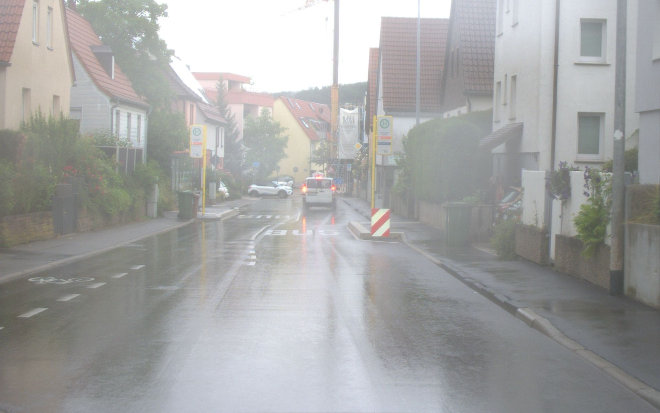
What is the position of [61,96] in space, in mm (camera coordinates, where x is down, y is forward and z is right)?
(-3321, 37243, -8419)

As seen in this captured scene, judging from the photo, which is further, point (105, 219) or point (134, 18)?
point (134, 18)

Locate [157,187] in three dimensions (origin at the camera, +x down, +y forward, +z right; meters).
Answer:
(-0.56, 44.03, -6.38)

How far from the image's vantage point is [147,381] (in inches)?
351

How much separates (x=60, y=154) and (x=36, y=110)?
2750 millimetres

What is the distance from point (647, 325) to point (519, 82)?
25239mm

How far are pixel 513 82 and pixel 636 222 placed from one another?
23916mm

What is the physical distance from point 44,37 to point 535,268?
67.2 feet

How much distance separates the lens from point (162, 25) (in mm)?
58809

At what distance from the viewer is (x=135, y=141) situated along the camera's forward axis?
46.2 m

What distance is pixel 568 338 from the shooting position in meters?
11.4

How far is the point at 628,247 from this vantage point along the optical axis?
568 inches

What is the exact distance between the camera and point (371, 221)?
31.8m

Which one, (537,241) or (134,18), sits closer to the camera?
(537,241)

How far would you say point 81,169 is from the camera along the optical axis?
33835 mm

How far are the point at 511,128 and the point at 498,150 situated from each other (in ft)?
14.3

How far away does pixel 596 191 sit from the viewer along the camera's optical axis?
55.8 ft

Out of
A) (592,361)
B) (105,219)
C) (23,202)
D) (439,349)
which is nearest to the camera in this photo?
(592,361)

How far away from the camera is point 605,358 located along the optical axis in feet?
33.4

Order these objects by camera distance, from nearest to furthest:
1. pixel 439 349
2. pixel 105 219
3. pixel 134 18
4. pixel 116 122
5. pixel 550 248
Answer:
pixel 550 248 → pixel 439 349 → pixel 105 219 → pixel 116 122 → pixel 134 18

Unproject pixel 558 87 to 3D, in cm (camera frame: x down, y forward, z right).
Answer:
(-305, 3166, 620)

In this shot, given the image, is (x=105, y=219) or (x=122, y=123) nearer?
(x=105, y=219)

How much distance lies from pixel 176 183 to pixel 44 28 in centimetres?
1575
